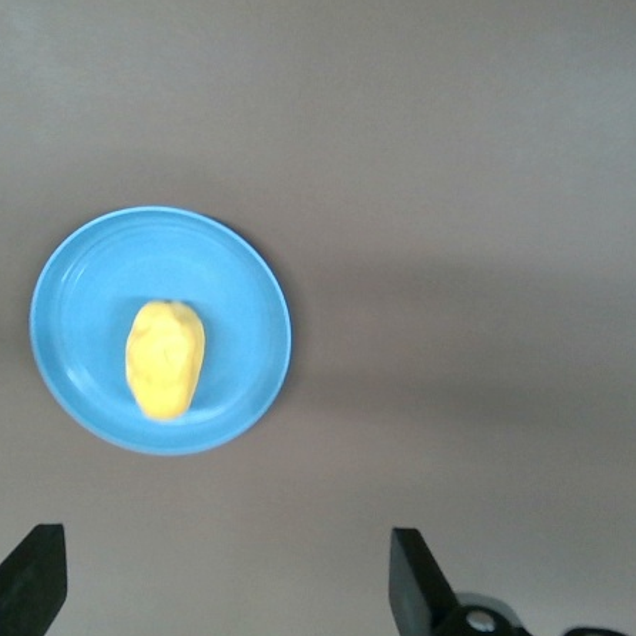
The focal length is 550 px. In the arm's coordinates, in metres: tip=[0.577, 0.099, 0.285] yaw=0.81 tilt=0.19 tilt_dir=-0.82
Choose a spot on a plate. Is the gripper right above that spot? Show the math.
Plate: pixel (238, 308)
Going straight down, the gripper lands at: (256, 311)
Offset right in the image ≈ -0.013 m
Offset up in the image ≈ 0.002 m
Image right, in the arm's axes = (cos(yaw), sin(yaw)) = (cos(0.81), sin(0.81)) = (0.689, 0.724)
Image up, in the arm's axes = (-sin(yaw), cos(yaw)) = (-0.724, 0.689)
Move = offset right × image right + offset up × image up = -0.013 × (0.689, 0.724) + 0.002 × (-0.724, 0.689) = (-0.010, -0.008) m
Target = tip + move = (0.577, 0.099) + (-0.010, -0.008) = (0.567, 0.091) m
Length of the move = √((-0.010)² + (-0.008)²) = 0.013 m
Lined up (within 0.02 m)? 0.013 < 0.02, so yes
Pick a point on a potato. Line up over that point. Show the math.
Potato: pixel (164, 358)
Going straight down, the gripper lands at: (256, 311)
Offset right in the image ≈ -0.064 m
Offset up in the image ≈ -0.023 m
Image right, in the arm's axes = (cos(yaw), sin(yaw)) = (cos(0.81), sin(0.81)) = (0.689, 0.724)
Image up, in the arm's axes = (-sin(yaw), cos(yaw)) = (-0.724, 0.689)
Move = offset right × image right + offset up × image up = -0.064 × (0.689, 0.724) + (-0.023) × (-0.724, 0.689) = (-0.027, -0.062) m
Target = tip + move = (0.577, 0.099) + (-0.027, -0.062) = (0.550, 0.037) m
Length of the move = √((-0.027)² + (-0.062)²) = 0.068 m
Lined up to begin with (within 0.02 m)? 0.068 ≥ 0.02, so no
